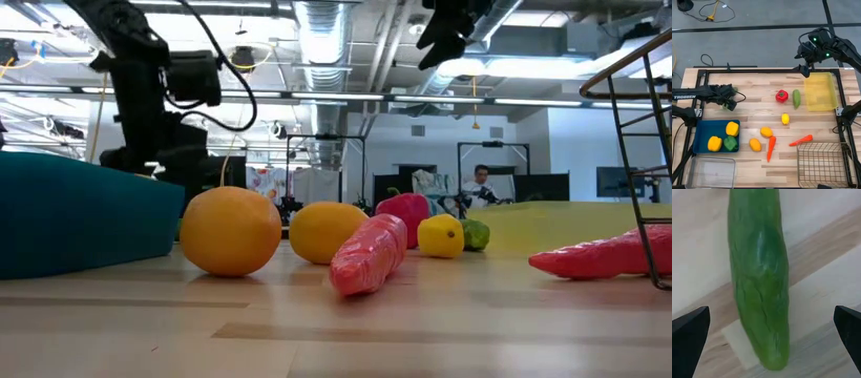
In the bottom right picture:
Q: Under 0.5 inches from my fingertips to the green cucumber at 760,283?
A: nope
